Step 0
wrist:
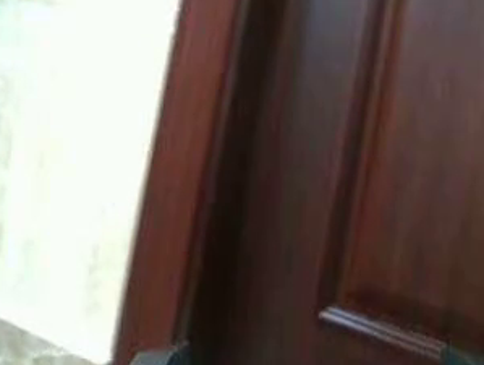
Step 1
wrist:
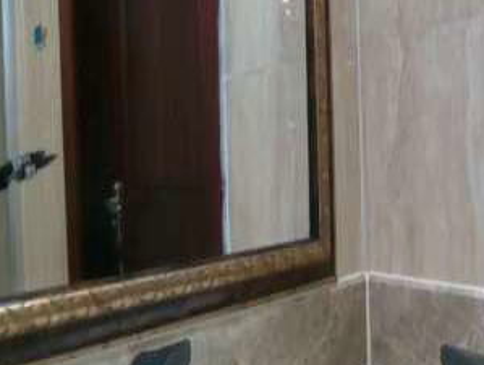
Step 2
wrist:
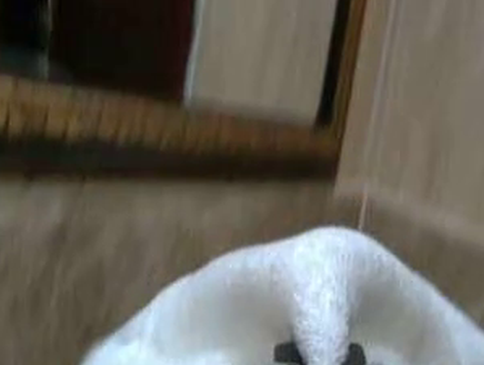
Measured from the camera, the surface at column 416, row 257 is 62.6 cm away.
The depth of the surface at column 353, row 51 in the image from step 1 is 85.6 cm.
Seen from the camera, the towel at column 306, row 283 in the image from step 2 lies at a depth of 20.0 cm.
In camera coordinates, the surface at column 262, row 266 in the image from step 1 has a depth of 67.5 cm.
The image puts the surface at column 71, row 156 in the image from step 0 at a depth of 65.8 cm.
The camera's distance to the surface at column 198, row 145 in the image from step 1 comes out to 126.1 cm.
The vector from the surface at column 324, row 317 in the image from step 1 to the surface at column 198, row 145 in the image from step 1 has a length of 58.1 cm.
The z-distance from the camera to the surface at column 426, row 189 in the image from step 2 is 63.3 cm.
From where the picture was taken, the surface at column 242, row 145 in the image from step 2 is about 46.7 cm away.
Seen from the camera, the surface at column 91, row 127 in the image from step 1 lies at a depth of 163.3 cm.
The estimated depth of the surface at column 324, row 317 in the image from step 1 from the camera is 76.9 cm.
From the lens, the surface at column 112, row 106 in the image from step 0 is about 64.8 cm away.
